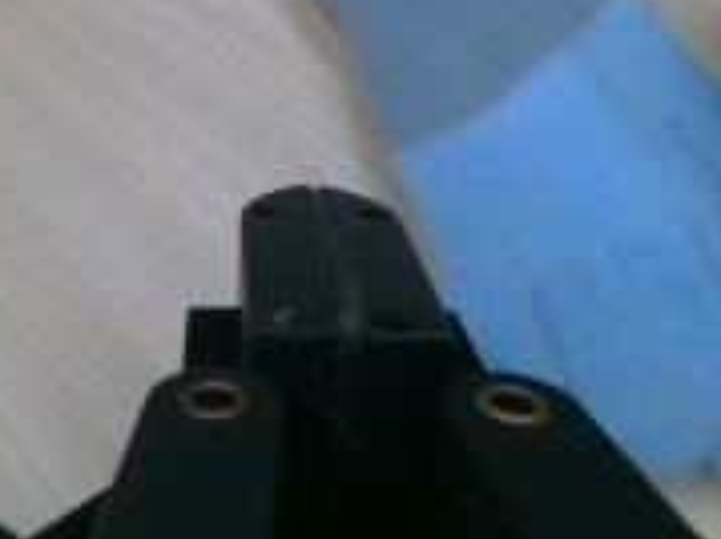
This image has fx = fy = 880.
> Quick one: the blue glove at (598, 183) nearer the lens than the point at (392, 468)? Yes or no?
no
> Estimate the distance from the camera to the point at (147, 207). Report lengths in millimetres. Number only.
160
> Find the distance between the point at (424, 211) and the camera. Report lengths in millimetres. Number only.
159
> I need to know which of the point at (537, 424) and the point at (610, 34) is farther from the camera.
point at (610, 34)
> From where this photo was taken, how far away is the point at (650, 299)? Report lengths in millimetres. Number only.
153
